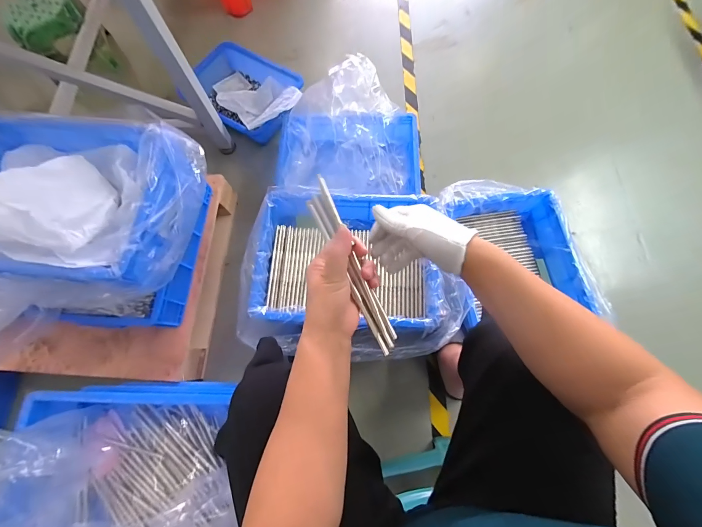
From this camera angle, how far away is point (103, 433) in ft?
1.93

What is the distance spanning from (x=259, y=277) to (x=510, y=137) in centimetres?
109.7

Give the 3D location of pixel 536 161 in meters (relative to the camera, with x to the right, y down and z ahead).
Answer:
(0.691, -0.382, 1.124)

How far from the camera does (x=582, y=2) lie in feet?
3.91

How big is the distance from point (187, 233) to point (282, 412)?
1.500 ft

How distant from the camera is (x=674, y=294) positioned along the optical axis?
2.970 ft

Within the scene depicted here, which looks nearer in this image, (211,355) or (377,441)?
(377,441)

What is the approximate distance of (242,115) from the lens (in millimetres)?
1017

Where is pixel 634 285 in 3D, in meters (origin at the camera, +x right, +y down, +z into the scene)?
(0.896, 0.069, 0.951)

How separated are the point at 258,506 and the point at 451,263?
1.015 ft

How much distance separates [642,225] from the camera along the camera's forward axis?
0.87 metres

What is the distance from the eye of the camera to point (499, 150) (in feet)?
4.01

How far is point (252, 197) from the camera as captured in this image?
979mm

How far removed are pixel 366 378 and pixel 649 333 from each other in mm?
992

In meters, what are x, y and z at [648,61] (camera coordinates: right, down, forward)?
(1.104, -0.750, 1.118)

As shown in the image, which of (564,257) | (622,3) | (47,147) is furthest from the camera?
(622,3)

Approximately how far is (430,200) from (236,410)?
0.57 metres

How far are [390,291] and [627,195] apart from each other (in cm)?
86.1

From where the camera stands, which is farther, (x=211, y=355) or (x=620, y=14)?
(x=620, y=14)

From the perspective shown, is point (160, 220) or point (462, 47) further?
point (462, 47)

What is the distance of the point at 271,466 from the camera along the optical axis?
11.56 inches

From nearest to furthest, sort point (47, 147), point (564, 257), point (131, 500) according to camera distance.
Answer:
point (131, 500) < point (47, 147) < point (564, 257)

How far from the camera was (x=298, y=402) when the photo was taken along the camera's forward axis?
0.31 metres
